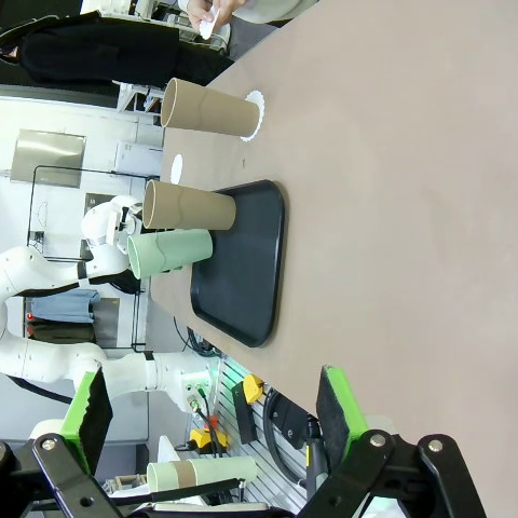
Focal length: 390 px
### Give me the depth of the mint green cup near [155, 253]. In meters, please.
0.723 m

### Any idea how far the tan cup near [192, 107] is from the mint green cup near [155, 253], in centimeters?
27.3 cm

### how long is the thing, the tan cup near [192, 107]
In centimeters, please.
16.8 cm

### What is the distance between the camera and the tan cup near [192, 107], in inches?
23.4 in

